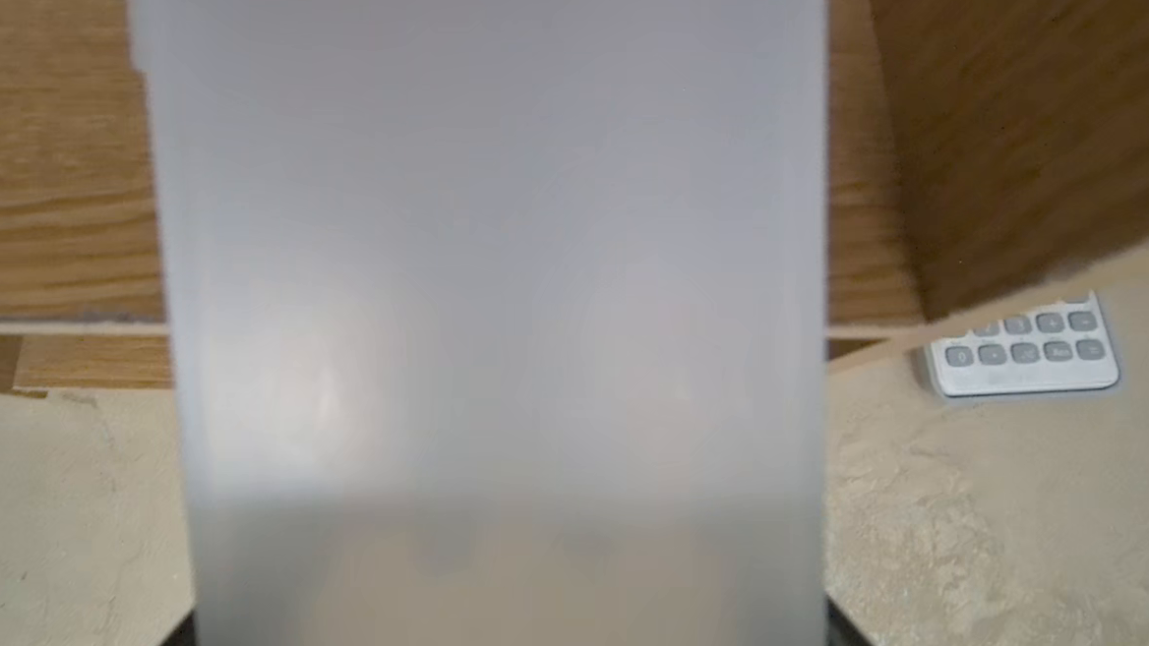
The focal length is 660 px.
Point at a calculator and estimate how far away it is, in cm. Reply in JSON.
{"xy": [1047, 349], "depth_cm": 29.2}
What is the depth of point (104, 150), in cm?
15.1
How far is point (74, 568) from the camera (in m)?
0.28
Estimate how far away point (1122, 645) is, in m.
0.27
